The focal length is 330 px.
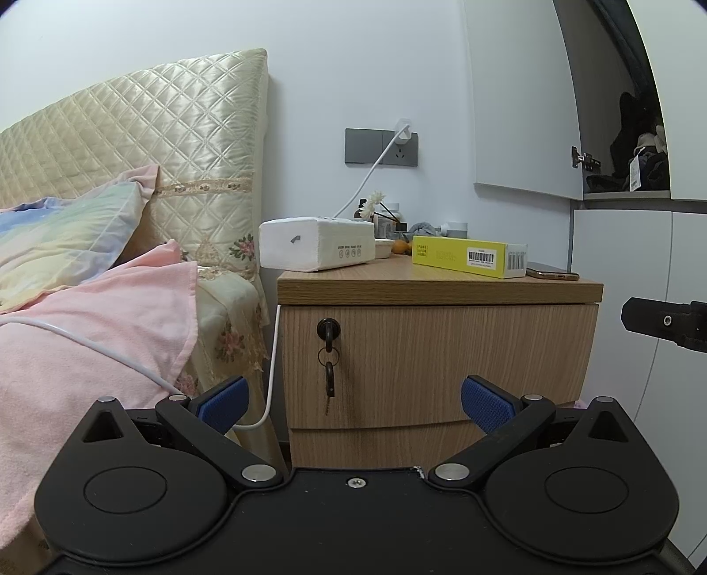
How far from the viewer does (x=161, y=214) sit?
55.3 cm

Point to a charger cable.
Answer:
(272, 367)

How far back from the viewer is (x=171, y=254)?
1.304ft

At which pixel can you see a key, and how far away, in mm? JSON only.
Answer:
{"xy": [328, 330], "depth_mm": 309}

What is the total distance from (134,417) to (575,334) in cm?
43.6

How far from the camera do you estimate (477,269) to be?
1.197 ft

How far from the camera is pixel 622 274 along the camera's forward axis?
0.588m

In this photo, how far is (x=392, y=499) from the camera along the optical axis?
0.053 meters

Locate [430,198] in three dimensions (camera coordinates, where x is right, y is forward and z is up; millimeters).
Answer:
(168, 739, 229)

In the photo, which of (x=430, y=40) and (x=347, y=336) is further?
(x=430, y=40)

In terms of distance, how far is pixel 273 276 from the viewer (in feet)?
2.366

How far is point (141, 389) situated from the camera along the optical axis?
19.2cm

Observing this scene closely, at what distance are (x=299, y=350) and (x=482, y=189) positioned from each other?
0.640 m

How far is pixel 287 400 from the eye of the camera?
0.333m

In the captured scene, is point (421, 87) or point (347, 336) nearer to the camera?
point (347, 336)

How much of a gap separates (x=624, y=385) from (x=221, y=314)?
2.733ft

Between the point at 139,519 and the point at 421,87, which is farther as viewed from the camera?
the point at 421,87

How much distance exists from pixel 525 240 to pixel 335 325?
0.674 meters

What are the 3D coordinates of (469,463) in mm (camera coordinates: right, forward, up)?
(24, 62, -36)
